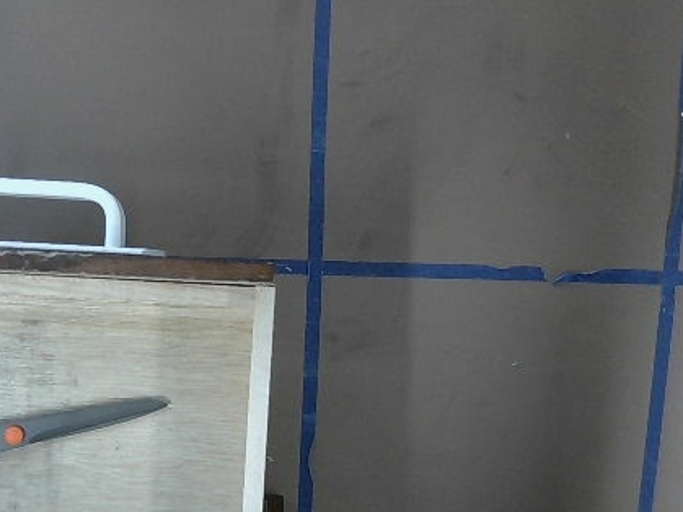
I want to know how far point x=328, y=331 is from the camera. Around 51.2 cm.
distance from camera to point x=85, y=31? Around 48.7 cm.
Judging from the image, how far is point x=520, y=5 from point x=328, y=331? Around 24.5 cm.
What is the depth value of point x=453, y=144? Around 50.8 cm.
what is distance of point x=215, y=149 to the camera Around 49.8 cm.
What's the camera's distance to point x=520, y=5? Around 50.4 cm.
